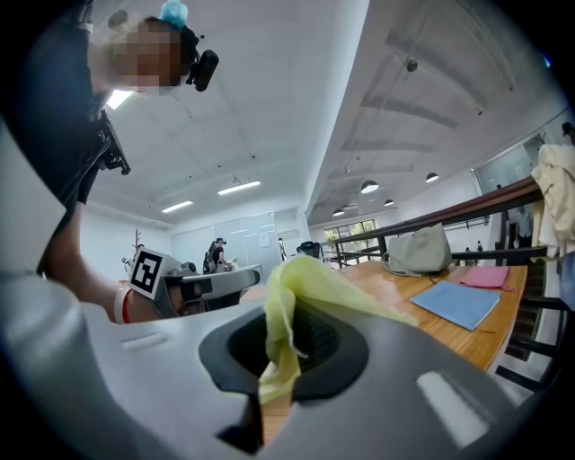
### What's the camera depth reading for the surface at <381, 120>?
(a) 16.8 feet
(b) 3.9 feet
(c) 8.1 feet
(d) 34.8 feet
(c)

### What's the depth to the surface at <168, 195>?
(a) 18.7 feet
(b) 12.9 feet
(b)

### How far do you reckon the surface at <290, 138> is from the surface at <394, 156>?
(a) 13.0 feet
(b) 6.4 feet
(a)

